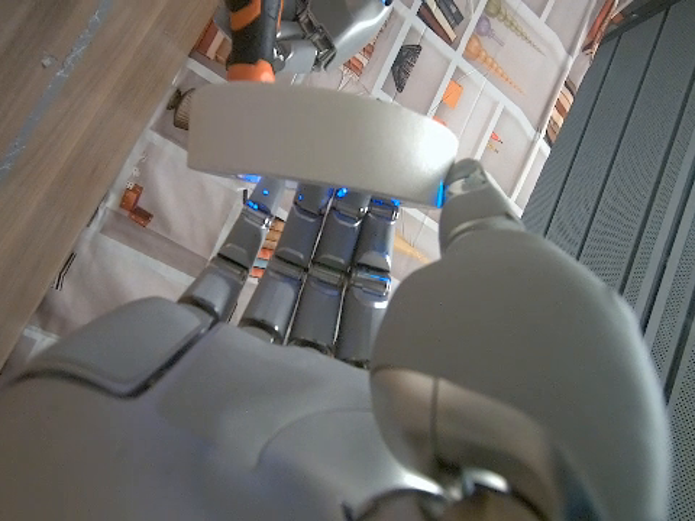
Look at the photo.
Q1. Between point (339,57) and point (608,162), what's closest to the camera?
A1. Point (339,57).

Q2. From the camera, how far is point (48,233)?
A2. 42.4 cm or so.

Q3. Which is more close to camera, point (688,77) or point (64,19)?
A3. Point (64,19) is nearer the lens.

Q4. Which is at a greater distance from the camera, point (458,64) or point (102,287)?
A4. I think point (458,64).

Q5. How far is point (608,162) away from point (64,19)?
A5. Around 201.8 cm, point to point.

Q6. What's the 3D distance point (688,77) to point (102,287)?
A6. Looks like 227.4 cm.

